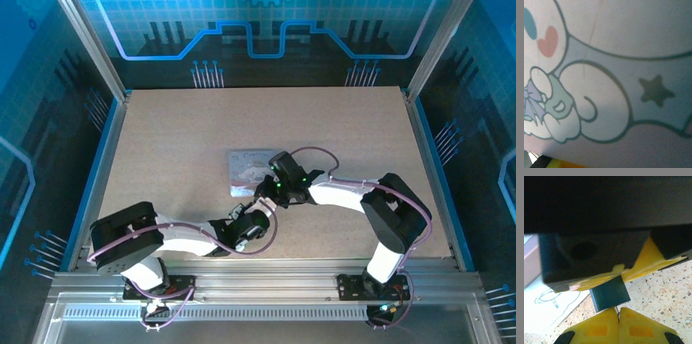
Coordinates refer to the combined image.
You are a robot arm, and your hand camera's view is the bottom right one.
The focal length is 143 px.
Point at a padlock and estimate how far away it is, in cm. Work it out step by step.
Position in the image: (609, 294)
Edges: (592, 300), (626, 287)
Span in the image = sqrt((626 - 592)^2 + (300 - 287)^2) = 36 px
True span ≈ 2.3 cm
Depth = focal length * true span / span in the image = 143 * 2.3 / 36 = 9.1 cm
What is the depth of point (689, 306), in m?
0.113
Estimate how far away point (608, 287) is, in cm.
8.6
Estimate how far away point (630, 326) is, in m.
0.069
